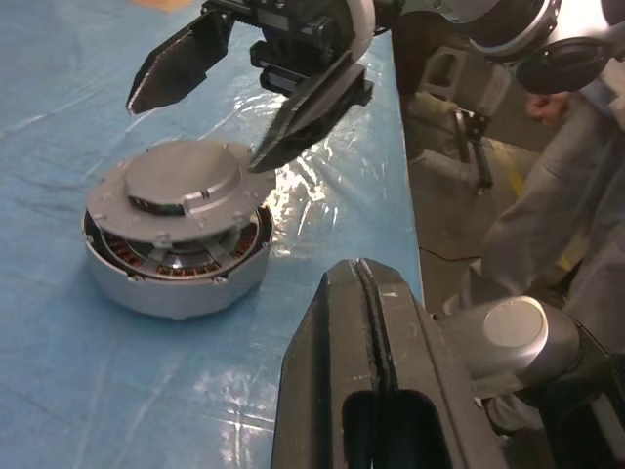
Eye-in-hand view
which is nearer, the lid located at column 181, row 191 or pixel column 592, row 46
Looks like the lid located at column 181, row 191.
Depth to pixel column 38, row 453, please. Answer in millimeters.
About 138 mm.
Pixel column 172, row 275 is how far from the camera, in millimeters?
Roughly 175 mm from the viewpoint.
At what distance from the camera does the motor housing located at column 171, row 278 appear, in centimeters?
The depth is 17.3 cm.
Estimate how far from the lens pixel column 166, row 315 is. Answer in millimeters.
182 mm or so.
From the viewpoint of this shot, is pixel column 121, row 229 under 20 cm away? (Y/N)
Y
